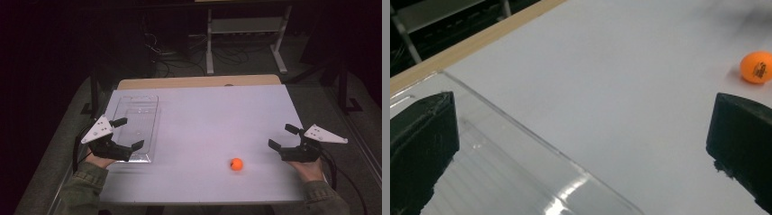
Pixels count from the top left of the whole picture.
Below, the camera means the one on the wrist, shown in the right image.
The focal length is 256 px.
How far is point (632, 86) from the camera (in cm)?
34.5
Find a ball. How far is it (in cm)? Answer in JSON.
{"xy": [759, 66], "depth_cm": 30.6}
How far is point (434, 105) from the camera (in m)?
0.073
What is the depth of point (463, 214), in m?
0.229
